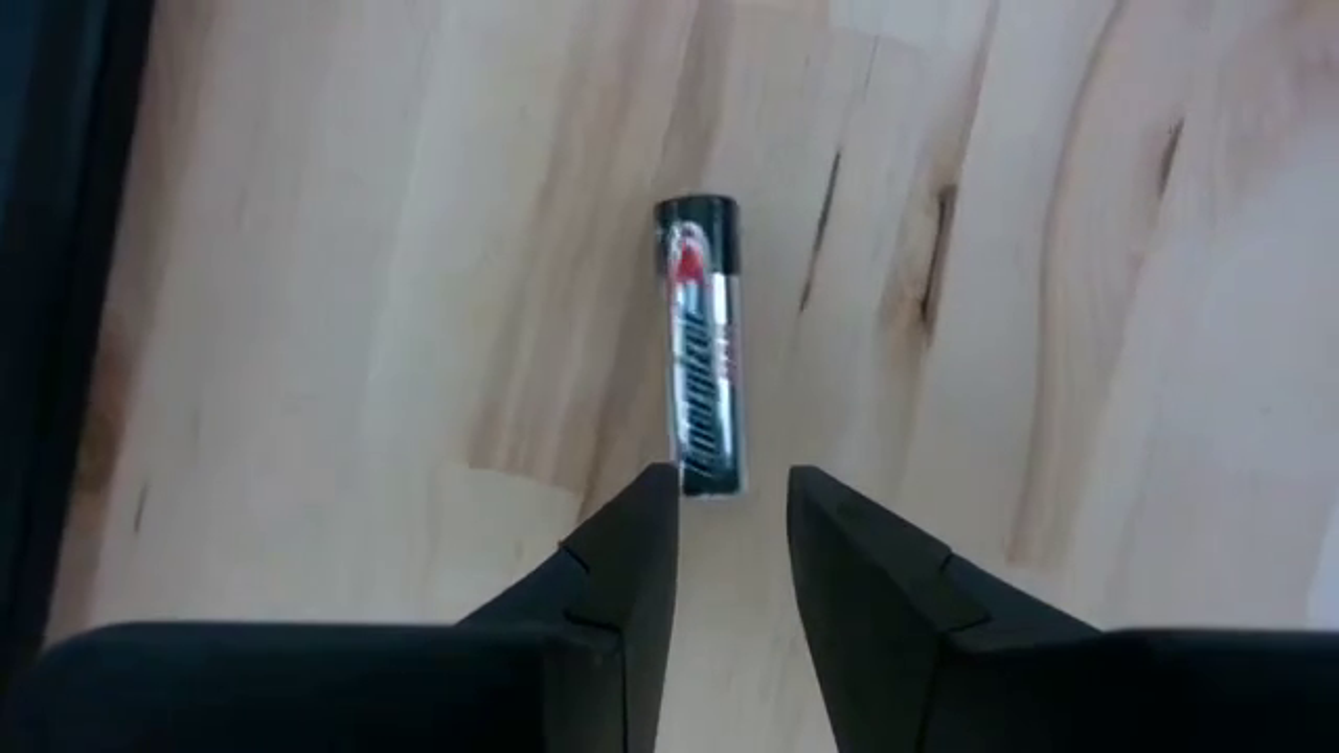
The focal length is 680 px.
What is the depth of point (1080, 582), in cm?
12.2
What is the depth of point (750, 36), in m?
0.118
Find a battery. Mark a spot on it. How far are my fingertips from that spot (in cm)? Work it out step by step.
Where the fingertips would meet: at (739, 501), depth ≈ 11.0 cm
Battery: at (695, 218), depth ≈ 11.1 cm
Ahead = object depth - fingertip depth = 11.1 - 11.0 = 0.1 cm
Right of the fingertips ≈ -0.7 cm
Down from the fingertips ≈ -4.6 cm
Total distance = sqrt(ahead^2 + right^2 + down^2) = sqrt(0.1^2 + (-0.7)^2 + (-4.6)^2) = 4.7 cm
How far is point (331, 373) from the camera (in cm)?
12.3
